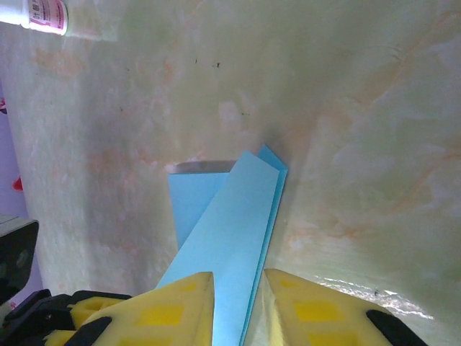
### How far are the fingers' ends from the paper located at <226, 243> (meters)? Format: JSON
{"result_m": 0.056}

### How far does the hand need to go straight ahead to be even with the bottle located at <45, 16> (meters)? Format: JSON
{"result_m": 0.211}

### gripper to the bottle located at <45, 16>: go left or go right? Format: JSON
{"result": "left"}

